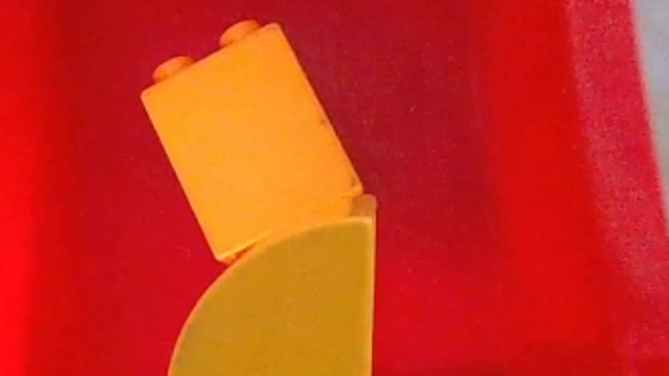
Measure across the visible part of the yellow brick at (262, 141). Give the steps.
Real span ≈ 3.1 cm
Endpoints: (180, 183), (323, 111)
Apparent span = √((323 - 180)² + (183 - 111)²) = 160 px
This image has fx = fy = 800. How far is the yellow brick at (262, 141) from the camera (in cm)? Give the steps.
Depth = focal length · real span / apparent span = 800 · 3.1 / 160 = 15.5 cm
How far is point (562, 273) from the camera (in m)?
0.125
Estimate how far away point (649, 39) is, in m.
0.179
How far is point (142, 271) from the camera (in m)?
0.192
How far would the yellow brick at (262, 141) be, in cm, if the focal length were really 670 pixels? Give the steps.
Depth = focal length · real span / apparent span = 670 · 3.1 / 160 = 13.0 cm
